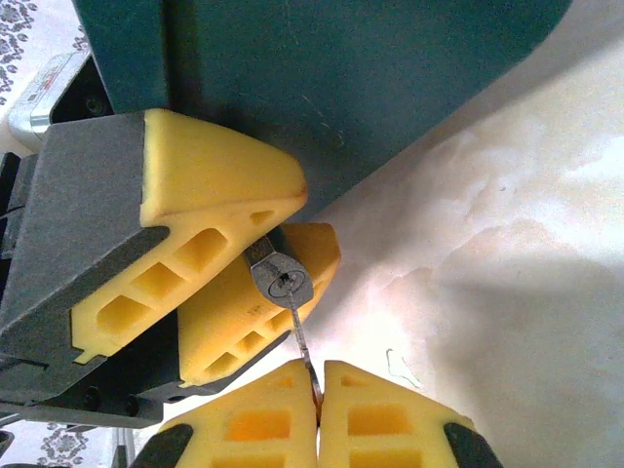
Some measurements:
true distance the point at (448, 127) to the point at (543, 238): 5.2 cm
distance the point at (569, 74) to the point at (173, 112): 9.3 cm
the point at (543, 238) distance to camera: 8.6 cm
